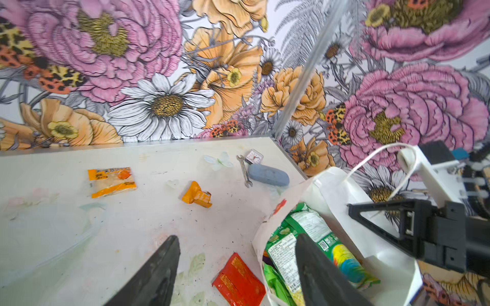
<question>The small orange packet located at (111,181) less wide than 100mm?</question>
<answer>yes</answer>
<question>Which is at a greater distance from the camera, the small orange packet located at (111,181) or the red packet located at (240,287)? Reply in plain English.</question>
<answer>Probably the small orange packet.</answer>
